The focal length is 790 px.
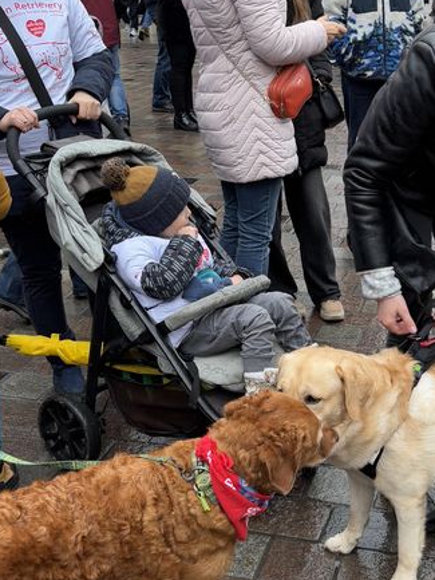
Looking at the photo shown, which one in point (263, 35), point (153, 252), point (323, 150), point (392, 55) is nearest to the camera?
point (153, 252)

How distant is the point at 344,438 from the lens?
2.92 m

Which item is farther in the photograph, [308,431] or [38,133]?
[38,133]

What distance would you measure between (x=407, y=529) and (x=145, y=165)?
87.6 inches

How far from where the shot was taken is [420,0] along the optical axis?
6933mm

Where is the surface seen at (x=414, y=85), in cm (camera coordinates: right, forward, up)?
(76, 307, 78)

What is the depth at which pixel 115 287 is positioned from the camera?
141 inches

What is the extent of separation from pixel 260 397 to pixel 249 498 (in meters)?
0.34

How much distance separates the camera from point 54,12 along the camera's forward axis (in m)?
4.47

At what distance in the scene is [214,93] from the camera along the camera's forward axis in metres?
4.77

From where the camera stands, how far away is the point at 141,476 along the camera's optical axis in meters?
2.52

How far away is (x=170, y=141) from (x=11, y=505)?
9469 millimetres

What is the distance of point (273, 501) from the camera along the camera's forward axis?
12.6ft

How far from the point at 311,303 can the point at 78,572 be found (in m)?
4.18

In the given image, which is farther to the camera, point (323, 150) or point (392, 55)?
point (392, 55)

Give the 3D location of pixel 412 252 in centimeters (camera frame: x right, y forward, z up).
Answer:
(85, 340, 16)

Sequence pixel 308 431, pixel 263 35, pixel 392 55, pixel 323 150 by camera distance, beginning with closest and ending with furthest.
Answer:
pixel 308 431, pixel 263 35, pixel 323 150, pixel 392 55

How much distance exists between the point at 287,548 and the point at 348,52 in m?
4.57

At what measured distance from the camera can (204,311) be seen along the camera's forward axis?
3.42 metres

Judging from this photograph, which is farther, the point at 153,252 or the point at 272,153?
the point at 272,153

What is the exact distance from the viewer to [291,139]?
4865 millimetres

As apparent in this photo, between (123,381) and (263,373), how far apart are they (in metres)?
0.77

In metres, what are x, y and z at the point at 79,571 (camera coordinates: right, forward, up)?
(-0.41, 2.32, -0.84)
